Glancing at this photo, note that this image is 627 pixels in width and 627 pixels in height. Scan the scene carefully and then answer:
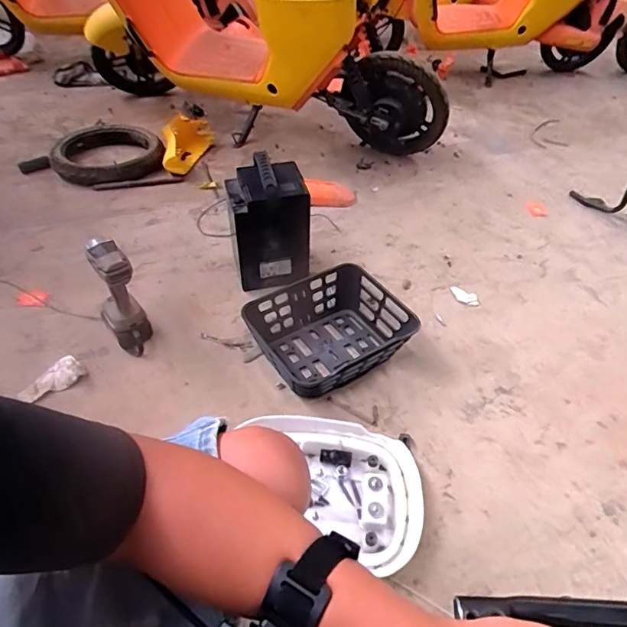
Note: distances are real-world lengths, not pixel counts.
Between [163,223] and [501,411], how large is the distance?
1.047 m

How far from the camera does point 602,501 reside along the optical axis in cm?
91.2

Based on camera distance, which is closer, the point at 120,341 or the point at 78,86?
the point at 120,341

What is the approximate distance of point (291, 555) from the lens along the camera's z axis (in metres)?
0.309

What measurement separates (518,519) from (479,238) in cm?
90.3

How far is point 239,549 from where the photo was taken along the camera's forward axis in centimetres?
31.1

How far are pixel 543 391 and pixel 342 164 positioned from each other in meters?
1.128

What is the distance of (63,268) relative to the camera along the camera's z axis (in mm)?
1280

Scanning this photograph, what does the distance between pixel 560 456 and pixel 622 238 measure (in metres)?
0.958

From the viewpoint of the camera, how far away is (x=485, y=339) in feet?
3.998

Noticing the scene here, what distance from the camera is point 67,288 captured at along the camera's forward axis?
4.076 feet

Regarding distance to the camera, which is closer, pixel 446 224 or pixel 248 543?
pixel 248 543

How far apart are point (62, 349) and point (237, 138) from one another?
1061mm

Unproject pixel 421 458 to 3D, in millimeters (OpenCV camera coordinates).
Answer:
(211, 282, 954)

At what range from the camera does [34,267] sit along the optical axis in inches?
48.68

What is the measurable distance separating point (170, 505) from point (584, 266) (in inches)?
58.75

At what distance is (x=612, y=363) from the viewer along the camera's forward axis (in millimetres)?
1185

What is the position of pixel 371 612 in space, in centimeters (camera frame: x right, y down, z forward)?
(3.4, 17.4, 28.5)

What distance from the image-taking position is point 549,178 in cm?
188.7

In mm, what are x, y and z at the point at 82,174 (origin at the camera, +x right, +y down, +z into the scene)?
(-727, -436, 1541)

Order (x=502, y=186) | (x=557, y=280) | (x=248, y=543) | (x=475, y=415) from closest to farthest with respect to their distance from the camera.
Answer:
1. (x=248, y=543)
2. (x=475, y=415)
3. (x=557, y=280)
4. (x=502, y=186)

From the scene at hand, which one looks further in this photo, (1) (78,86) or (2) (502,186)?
(1) (78,86)

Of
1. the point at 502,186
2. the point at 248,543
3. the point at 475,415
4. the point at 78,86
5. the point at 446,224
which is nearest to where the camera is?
the point at 248,543
